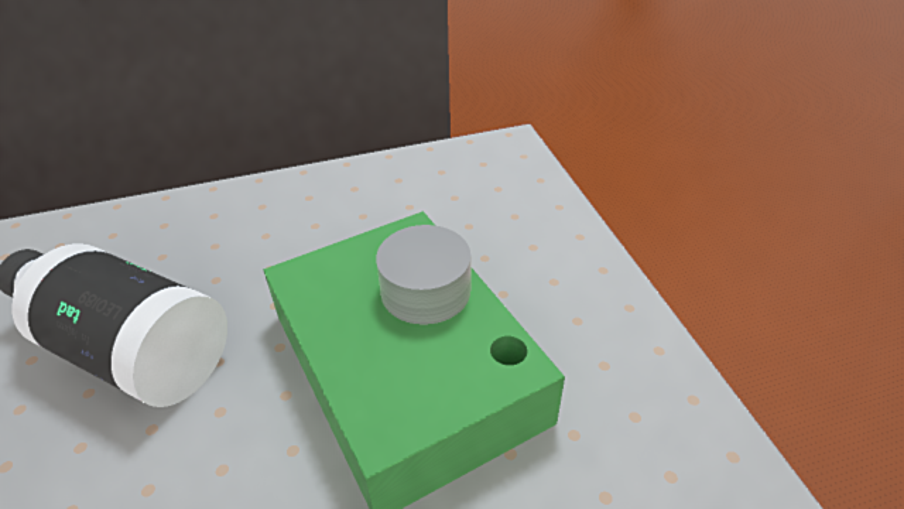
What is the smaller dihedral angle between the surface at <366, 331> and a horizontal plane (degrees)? approximately 0 deg
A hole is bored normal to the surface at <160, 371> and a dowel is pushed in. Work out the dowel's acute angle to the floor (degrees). approximately 0 deg
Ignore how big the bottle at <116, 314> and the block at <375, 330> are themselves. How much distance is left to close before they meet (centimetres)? approximately 2.7 cm
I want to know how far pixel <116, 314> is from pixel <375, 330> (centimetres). approximately 12.7 cm
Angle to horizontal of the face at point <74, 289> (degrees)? approximately 17 deg
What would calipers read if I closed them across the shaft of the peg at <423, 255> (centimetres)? approximately 4.9 cm
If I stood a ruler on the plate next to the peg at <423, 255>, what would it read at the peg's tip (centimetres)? approximately 2.6 cm
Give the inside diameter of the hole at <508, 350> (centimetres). approximately 1.9 cm
